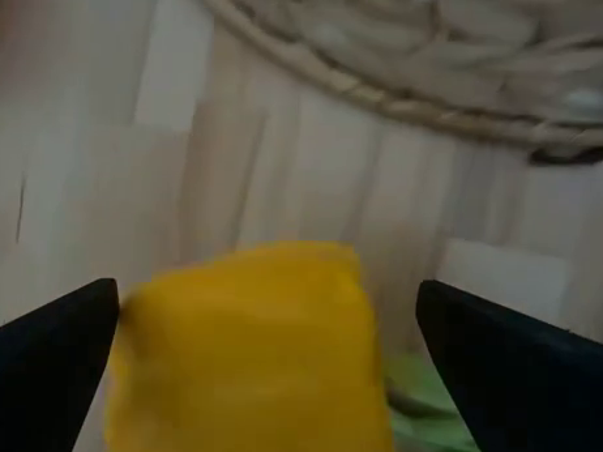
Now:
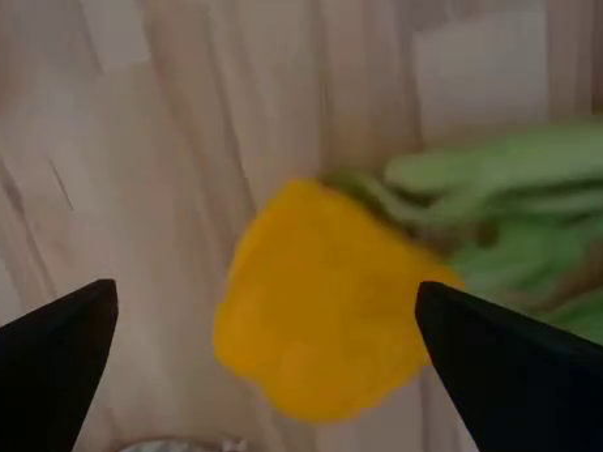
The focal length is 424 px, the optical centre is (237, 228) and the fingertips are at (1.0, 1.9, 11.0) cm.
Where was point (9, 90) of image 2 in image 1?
[24, 87]
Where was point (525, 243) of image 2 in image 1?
out of view
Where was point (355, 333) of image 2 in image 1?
out of view
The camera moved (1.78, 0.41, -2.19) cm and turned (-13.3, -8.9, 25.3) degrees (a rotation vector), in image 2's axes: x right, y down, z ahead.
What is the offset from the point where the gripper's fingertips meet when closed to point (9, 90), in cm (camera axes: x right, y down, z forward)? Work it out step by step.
In image 1: (24, 87)
Lens distortion: small
Without the rotation = (24, 87) rotated by (13.3, 8.9, -25.3) degrees = (26, 82)
Disparity in x = 26 - 9 = 17 px
Pixels from centre = 26 - 237 = -211 px
Depth = (focal length * move right - pixels from centre * move ahead) / disparity = (424 * 1.78 - (-211) * (-2.19)) / 17 = (754.72 - 462.09) / 17 = 292.63 / 17 = 17.2 cm
Right of the camera = (x - centre x) * depth / focal length = (9 - 237) * 17.2 / 424 = -9.2 cm
Down from the camera = (y - centre y) * depth / focal length = (90 - 228) * 17.2 / 424 = -5.6 cm
Offset = (right, down, depth) - fingertips = (-9.2, -5.6, 17.2) - (1.0, 1.9, 11.0) = (-10.2, -7.5, 6.2) cm
Between the fingers? no
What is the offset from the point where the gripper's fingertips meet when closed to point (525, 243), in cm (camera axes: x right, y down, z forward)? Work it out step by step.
In image 1: out of view, so can't triangulate
Estimated depth ≈ 14.3 cm
Right of the camera = (x - centre x) * depth / focal length = (525 - 237) * 14.3 / 424 = 9.7 cm
Down from the camera = (y - centre y) * depth / focal length = (243 - 228) * 14.3 / 424 = 0.5 cm
Offset = (right, down, depth) - fingertips = (9.7, 0.5, 14.3) - (1.0, 1.9, 11.0) = (8.7, -1.4, 3.3) cm
Between the fingers? no
